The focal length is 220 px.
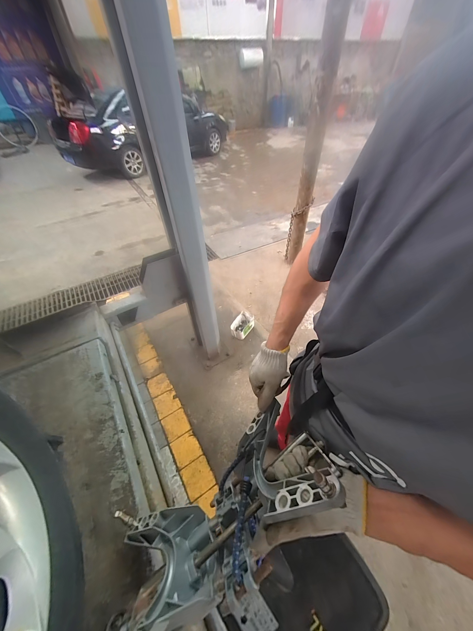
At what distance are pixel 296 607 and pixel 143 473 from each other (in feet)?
1.372

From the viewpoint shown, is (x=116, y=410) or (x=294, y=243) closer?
(x=116, y=410)

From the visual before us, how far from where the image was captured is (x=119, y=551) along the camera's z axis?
0.454m

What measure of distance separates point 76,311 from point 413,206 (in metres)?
1.178

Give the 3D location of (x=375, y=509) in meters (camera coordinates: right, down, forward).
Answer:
(0.196, 0.273, 0.309)

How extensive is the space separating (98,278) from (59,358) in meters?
1.993

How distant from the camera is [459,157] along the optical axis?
0.555 ft

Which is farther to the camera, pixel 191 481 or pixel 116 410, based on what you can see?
pixel 191 481

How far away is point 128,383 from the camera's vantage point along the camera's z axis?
2.717ft

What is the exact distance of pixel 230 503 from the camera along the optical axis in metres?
0.419

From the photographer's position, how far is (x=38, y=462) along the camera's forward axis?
457 millimetres

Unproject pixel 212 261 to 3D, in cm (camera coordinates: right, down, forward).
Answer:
(-28.1, -61.9, 253.5)

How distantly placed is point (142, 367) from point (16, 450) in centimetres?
123.3

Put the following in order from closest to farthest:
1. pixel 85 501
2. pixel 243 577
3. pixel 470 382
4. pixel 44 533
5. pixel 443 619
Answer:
1. pixel 470 382
2. pixel 243 577
3. pixel 44 533
4. pixel 85 501
5. pixel 443 619

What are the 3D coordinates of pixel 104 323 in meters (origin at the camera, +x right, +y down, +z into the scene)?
(-0.591, 0.036, 0.986)

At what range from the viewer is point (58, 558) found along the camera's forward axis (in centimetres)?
39.3

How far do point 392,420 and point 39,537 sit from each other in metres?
0.601

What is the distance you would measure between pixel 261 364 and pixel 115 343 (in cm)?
73.7

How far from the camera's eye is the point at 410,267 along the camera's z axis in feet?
0.654

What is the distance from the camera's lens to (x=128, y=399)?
75.6 centimetres

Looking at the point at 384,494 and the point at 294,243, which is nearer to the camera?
the point at 384,494

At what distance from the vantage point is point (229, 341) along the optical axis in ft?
5.766

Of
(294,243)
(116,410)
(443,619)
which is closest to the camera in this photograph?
(116,410)
